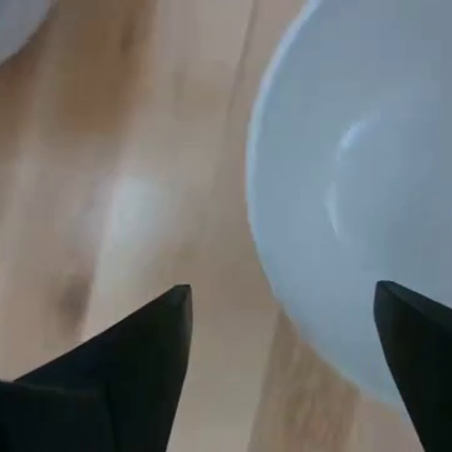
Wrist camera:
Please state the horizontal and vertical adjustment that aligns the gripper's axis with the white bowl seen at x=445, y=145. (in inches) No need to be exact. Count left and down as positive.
(-3, -1)

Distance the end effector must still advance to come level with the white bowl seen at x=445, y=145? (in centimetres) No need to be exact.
9

